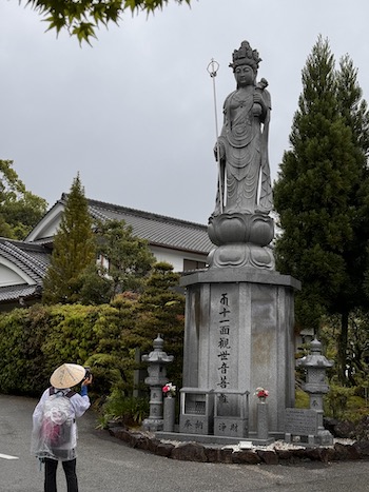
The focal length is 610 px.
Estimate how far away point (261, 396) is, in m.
9.422
